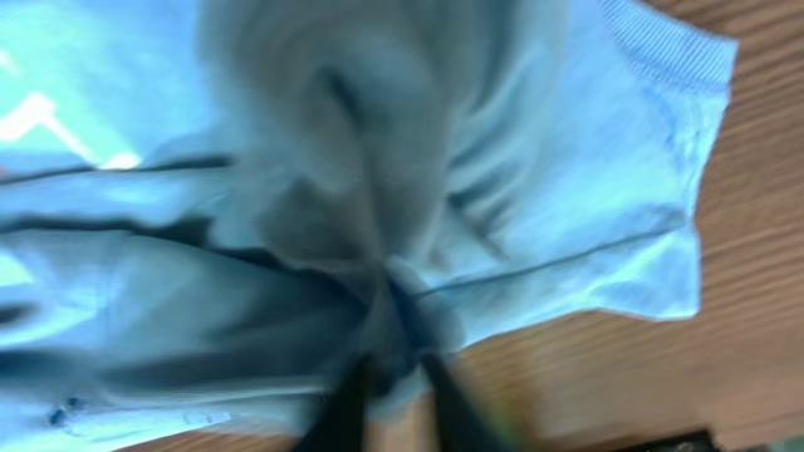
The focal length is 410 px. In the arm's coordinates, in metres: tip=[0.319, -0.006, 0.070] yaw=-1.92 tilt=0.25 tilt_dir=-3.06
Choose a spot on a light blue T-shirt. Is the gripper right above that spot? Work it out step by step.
Light blue T-shirt: at (271, 152)
Spot straight below the gripper: (382, 232)
Error right in the picture ≈ -0.033 m
Error up in the picture ≈ 0.024 m
Picture right, in the arm's axes = (cos(yaw), sin(yaw)) = (cos(-1.92), sin(-1.92)) = (-0.342, -0.940)
Picture up, in the arm's axes = (-sin(yaw), cos(yaw)) = (0.940, -0.342)
Move = error right * picture right + error up * picture up = -0.033 * (-0.342, -0.940) + 0.024 * (0.940, -0.342) = (0.034, 0.023) m
Target = tip + move = (0.319, -0.006) + (0.034, 0.023) = (0.353, 0.017) m
Length of the move = sqrt(0.034^2 + 0.023^2) = 0.041 m
Lined up (within 0.02 m)? 0.041 >= 0.02, so no
